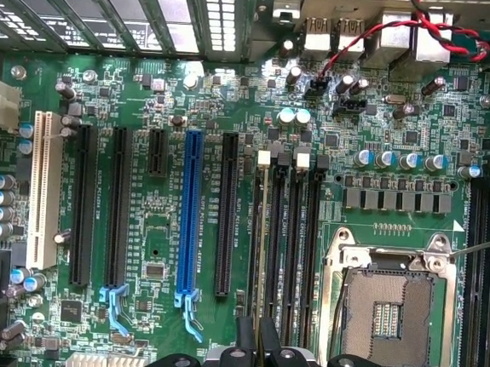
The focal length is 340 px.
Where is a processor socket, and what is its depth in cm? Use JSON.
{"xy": [389, 313], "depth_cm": 19.2}
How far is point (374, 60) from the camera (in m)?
0.18
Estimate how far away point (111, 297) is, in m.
0.18
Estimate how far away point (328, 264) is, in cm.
19.3
